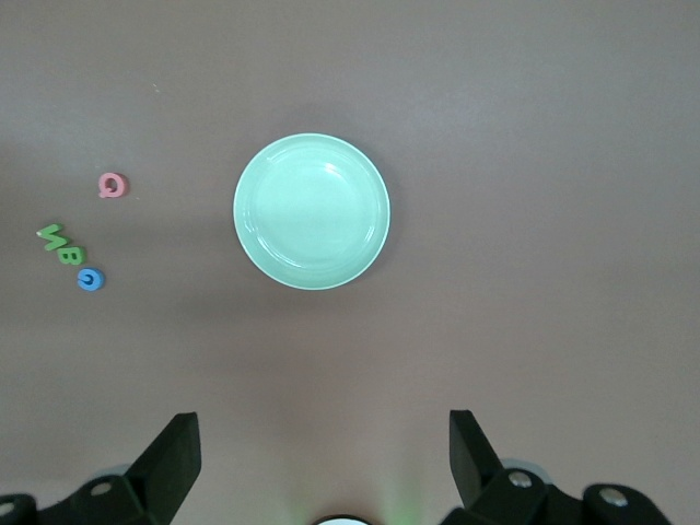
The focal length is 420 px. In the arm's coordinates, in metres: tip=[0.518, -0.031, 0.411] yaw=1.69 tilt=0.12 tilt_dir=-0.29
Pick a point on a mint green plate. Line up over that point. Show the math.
Mint green plate: pixel (312, 213)
Spot straight below the gripper: (355, 240)
Error right in the picture ≈ -0.056 m
Error up in the picture ≈ 0.035 m
Picture right, in the arm's axes = (cos(yaw), sin(yaw)) = (cos(1.69), sin(1.69)) = (-0.119, 0.993)
Picture up, in the arm's axes = (-sin(yaw), cos(yaw)) = (-0.993, -0.119)
Move = error right × picture right + error up × picture up = -0.056 × (-0.119, 0.993) + 0.035 × (-0.993, -0.119) = (-0.028, -0.060) m
New position = tip + move = (0.518, -0.031) + (-0.028, -0.060) = (0.490, -0.091) m
Distance to move = √((-0.028)² + (-0.060)²) = 0.066 m
Lined up before moving (within 0.02 m)? 0.066 ≥ 0.02, so no
